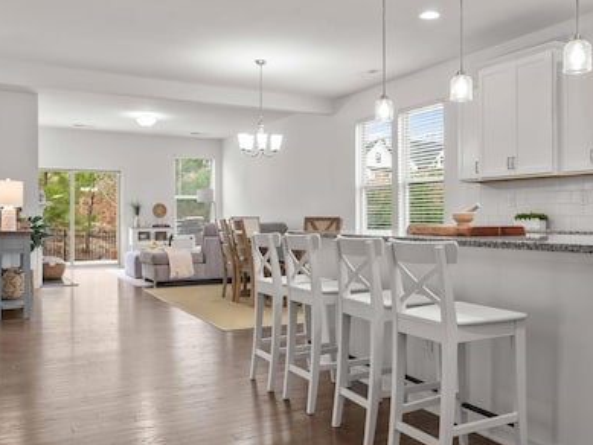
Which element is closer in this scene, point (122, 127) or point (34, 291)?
point (34, 291)

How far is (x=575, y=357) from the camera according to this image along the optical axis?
257 centimetres

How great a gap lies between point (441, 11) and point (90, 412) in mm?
4036

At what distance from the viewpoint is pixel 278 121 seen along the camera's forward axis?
11407 millimetres

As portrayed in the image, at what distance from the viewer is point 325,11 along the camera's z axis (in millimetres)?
5440

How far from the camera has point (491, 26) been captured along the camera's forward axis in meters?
5.73

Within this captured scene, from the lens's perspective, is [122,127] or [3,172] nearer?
[3,172]

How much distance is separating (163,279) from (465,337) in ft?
24.8

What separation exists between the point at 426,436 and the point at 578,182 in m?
3.62

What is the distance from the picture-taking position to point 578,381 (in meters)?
2.56

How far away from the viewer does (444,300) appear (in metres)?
2.46

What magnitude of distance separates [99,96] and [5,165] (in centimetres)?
176

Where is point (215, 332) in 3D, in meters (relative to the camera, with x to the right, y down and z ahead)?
(-0.72, 1.00, 5.96)

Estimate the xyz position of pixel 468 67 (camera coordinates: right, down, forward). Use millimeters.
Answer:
(1859, -1670, 6742)

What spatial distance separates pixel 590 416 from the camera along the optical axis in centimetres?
250

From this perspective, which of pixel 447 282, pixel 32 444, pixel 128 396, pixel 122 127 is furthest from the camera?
pixel 122 127

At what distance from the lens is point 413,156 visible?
782 centimetres

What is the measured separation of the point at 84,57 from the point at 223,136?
697 cm

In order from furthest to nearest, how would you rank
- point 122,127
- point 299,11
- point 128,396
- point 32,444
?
point 122,127
point 299,11
point 128,396
point 32,444

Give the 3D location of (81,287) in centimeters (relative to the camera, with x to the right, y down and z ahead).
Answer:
(-314, 95, 990)

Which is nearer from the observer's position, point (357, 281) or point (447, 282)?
point (447, 282)

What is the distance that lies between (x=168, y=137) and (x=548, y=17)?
10.1 metres

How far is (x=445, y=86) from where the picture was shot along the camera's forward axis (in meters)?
7.11
